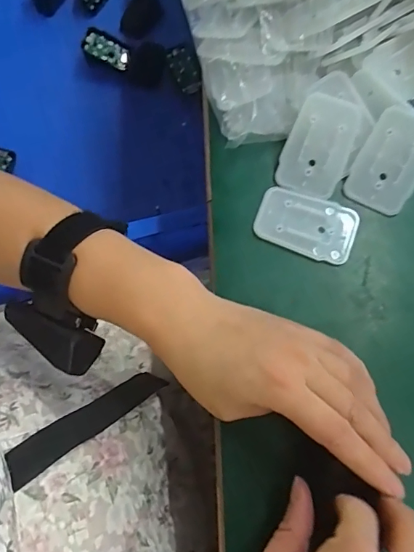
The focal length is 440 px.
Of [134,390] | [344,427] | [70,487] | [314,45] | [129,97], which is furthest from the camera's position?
[129,97]

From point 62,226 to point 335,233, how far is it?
0.187 metres

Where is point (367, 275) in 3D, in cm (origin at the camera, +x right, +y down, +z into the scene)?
(11.2, 0.0, 31.0)

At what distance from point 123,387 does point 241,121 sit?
0.226m

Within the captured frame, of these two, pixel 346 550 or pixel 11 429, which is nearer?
pixel 346 550

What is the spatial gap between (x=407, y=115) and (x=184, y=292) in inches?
7.76

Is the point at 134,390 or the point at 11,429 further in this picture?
the point at 134,390

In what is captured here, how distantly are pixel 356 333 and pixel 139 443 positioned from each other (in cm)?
18.2

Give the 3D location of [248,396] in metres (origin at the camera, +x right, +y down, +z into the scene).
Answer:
(0.022, 0.065, 0.237)

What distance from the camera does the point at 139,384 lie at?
1.226 ft

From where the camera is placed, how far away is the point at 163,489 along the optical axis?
1.159 ft

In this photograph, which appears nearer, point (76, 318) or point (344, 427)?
point (344, 427)

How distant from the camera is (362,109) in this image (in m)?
0.309

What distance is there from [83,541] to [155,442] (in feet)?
0.324

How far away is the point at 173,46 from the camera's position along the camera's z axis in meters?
0.606

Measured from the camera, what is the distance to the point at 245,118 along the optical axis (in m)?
0.314

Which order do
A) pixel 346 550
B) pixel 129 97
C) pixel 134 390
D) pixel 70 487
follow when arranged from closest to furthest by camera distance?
pixel 346 550, pixel 70 487, pixel 134 390, pixel 129 97

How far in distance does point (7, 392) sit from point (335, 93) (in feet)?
1.023

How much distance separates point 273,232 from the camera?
0.317m

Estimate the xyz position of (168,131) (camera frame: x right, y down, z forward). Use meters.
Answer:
(-0.055, -0.204, 0.620)

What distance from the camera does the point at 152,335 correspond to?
25.6cm

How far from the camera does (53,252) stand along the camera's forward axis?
0.267 m

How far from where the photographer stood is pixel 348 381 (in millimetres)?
253
